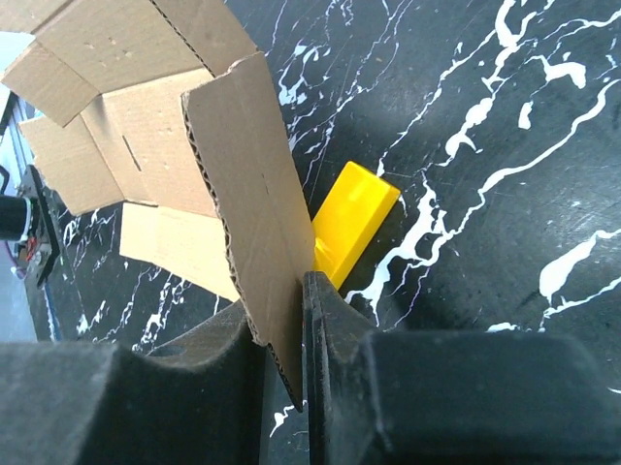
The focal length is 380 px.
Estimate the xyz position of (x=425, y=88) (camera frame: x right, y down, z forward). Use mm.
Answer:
(56, -72, 186)

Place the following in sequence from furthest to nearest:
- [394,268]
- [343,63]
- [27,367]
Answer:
[343,63], [394,268], [27,367]

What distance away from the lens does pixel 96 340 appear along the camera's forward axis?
380mm

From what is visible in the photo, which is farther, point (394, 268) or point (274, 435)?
point (274, 435)

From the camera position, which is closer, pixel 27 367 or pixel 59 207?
pixel 27 367

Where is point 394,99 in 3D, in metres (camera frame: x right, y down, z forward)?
(0.043, -0.071, 0.196)

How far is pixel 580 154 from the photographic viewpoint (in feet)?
0.47

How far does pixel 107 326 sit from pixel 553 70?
399 millimetres

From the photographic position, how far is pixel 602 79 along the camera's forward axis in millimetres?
142

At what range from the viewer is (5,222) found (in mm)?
494

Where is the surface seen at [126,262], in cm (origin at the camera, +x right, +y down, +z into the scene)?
(-17.4, 2.4, 35.7)

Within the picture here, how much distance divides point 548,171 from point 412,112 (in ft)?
0.23

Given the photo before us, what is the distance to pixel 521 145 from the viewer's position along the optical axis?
15.7 centimetres

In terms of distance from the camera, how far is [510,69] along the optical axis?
16.2 cm

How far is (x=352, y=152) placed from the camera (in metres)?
0.21

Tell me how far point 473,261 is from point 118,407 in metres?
0.16

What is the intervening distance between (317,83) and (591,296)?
17.7 cm

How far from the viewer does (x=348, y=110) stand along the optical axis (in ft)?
0.70

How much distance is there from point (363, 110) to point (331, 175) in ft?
0.13

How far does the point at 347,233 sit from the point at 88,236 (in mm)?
349

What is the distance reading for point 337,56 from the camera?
0.732 feet

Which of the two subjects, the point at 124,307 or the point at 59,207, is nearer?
the point at 124,307

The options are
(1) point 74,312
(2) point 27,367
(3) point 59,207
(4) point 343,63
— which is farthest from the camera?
(3) point 59,207
